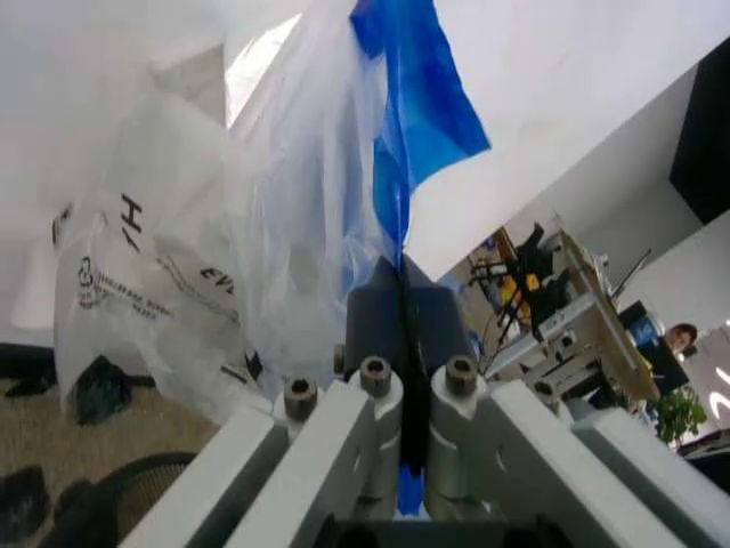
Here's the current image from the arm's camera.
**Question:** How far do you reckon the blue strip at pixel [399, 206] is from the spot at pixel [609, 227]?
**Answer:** 5.734 meters

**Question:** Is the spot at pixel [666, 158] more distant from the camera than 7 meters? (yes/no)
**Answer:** no

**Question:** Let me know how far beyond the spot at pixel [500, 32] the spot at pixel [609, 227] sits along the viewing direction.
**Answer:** 4.450 meters

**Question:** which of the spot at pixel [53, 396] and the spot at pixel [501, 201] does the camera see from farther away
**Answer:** the spot at pixel [501, 201]

